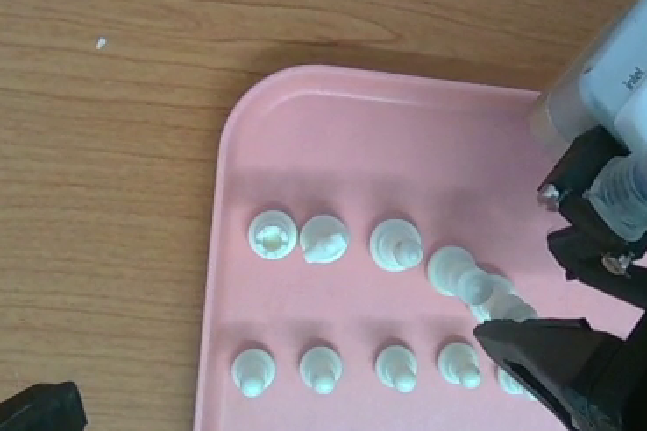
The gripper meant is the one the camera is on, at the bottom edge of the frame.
How much more forward travel do the fingers need to be level with the white rows located at (397, 244)? Answer: approx. 5.9 inches
